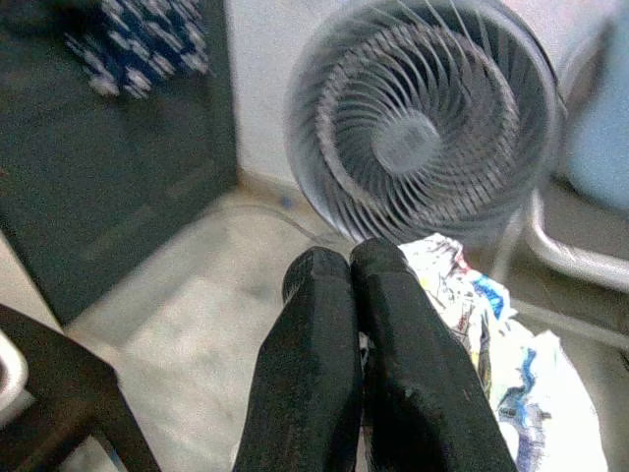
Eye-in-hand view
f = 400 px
Judging by eye, the crumpled printed wrapper @ (481, 324) is 11.0 centimeters from the camera.
The z-distance from the camera to the spot at pixel (201, 395) is 85.4 centimeters.
Depth comparison of the spot at pixel (121, 323) and the spot at pixel (357, 92): the farther is the spot at pixel (121, 323).
